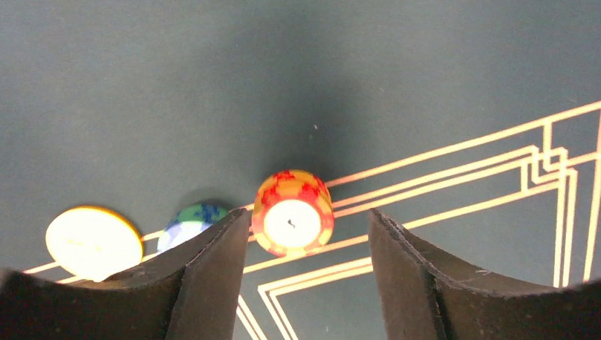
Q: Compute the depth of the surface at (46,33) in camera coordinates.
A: 13.2 cm
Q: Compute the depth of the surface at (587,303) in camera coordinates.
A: 3.5 cm
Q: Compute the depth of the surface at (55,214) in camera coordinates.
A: 17.0 cm
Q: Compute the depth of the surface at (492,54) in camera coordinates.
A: 13.7 cm
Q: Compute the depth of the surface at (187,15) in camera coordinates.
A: 13.0 cm
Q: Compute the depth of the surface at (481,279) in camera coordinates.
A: 7.2 cm
